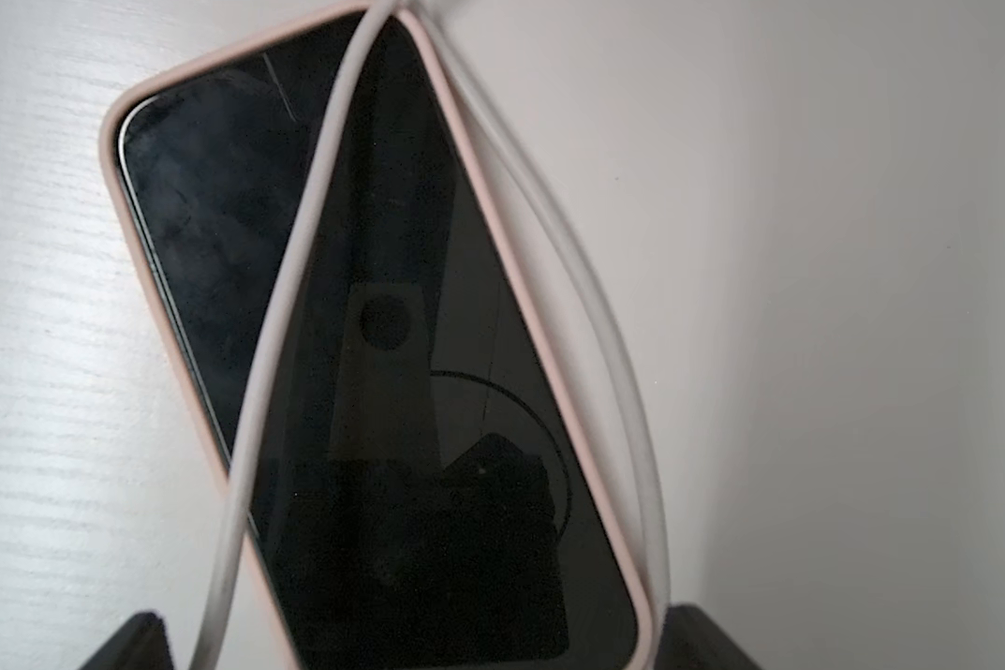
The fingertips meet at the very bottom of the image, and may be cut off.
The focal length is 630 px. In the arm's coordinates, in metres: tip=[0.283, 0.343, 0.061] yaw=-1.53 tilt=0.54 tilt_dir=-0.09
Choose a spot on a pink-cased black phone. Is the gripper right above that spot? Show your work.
Pink-cased black phone: pixel (425, 420)
Where the gripper would land: (410, 551)
Error right in the image ≈ 0.003 m
Error up in the image ≈ 0.027 m
Image right, in the arm's axes = (cos(yaw), sin(yaw)) = (cos(-1.53), sin(-1.53)) = (0.041, -0.999)
Image up, in the arm's axes = (-sin(yaw), cos(yaw)) = (0.999, 0.041)
Move = error right * image right + error up * image up = 0.003 * (0.041, -0.999) + 0.027 * (0.999, 0.041) = (0.027, -0.002) m
Goal = tip + move = (0.283, 0.343) + (0.027, -0.002) = (0.310, 0.341) m
Distance to move = sqrt(0.027^2 + (-0.002)^2) = 0.027 m
Lined up (within 0.02 m)? 0.027 >= 0.02, so no
